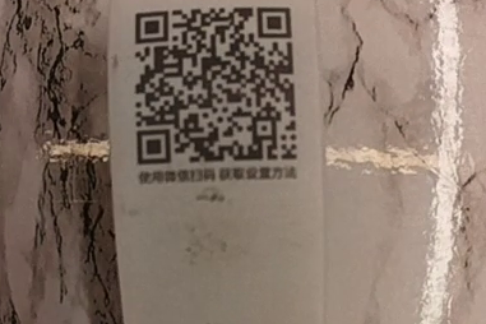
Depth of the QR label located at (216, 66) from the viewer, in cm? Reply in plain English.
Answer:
The depth of the QR label located at (216, 66) is 6.4 cm.
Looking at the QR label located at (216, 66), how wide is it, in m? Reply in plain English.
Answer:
The physical width of the QR label located at (216, 66) comes out to 0.025 m.
